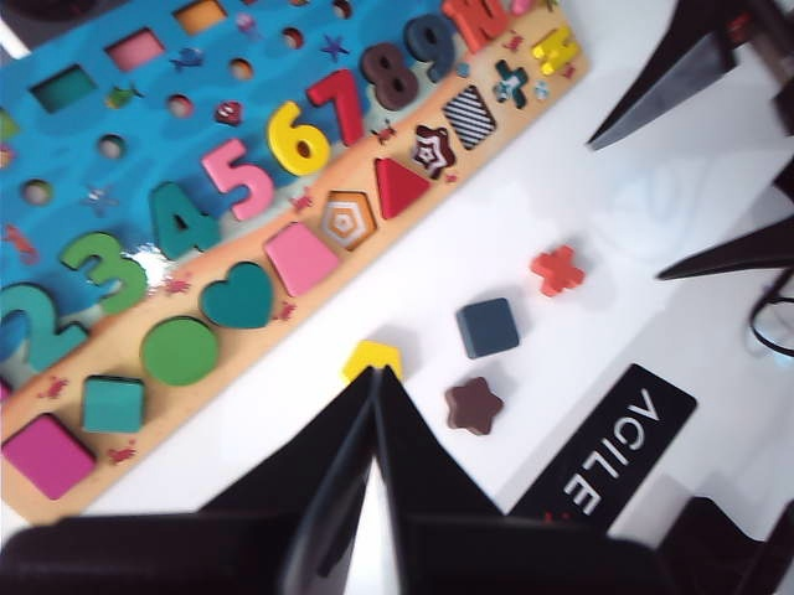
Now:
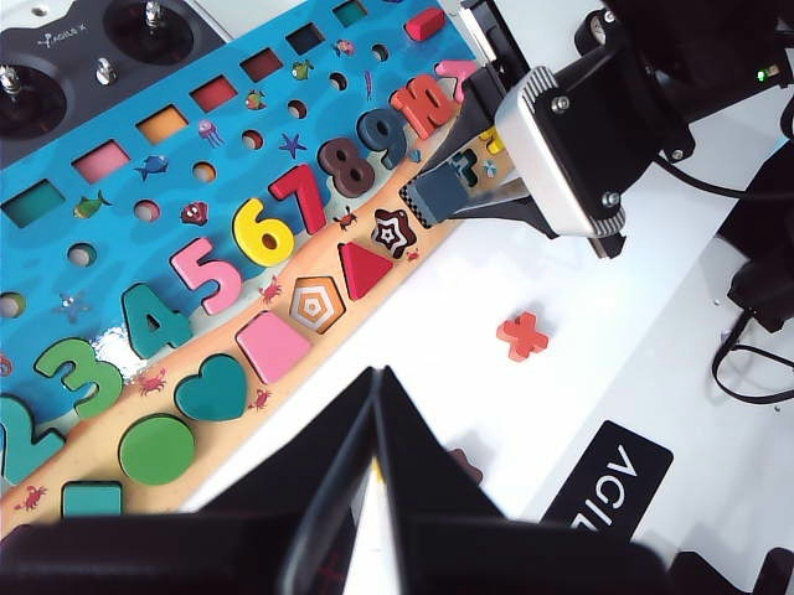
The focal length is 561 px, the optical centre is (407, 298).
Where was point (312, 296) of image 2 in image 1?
[343, 212]
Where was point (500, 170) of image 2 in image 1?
[552, 93]
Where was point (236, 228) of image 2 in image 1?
[270, 133]
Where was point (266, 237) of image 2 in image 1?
[301, 144]
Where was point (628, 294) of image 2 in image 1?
[673, 237]
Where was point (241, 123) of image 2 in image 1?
[281, 19]
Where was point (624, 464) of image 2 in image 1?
[646, 407]
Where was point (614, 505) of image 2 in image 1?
[632, 446]
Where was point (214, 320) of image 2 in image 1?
[243, 226]
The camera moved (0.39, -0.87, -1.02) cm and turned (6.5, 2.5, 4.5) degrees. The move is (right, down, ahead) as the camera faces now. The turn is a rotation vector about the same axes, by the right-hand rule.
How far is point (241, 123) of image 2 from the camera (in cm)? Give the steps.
Match in image 1: (281, 19)
Lens distortion: small
Without the rotation = (281, 19) rotated by (-6.5, -2.5, -4.5) degrees = (243, 103)
Shift in y = 103 − 123 = -20 px
Pixels from centre = 103 − 298 = -195 px
Depth = (focal length × move down − pixels from centre × move ahead) / shift = (561 × (-0.87) − (-195) × (-1.02)) / (-20) = (-488.07 − 198.9) / (-20) = -686.97 / (-20) = 34.3 cm
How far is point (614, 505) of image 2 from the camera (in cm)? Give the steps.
Match in image 1: (632, 446)
Lens distortion: small
Without the rotation = (632, 446) rotated by (-6.5, -2.5, -4.5) degrees = (625, 495)
Shift in x = 625 − 614 = 11 px
Pixels from centre = 625 − 407 = 218 px
Depth = (focal length × move right − pixels from centre × move ahead) / shift = (561 × 0.39 − 218 × (-1.02)) / 11 = (218.79 − (-222.36)) / 11 = 441.15 / 11 = 40.1 cm
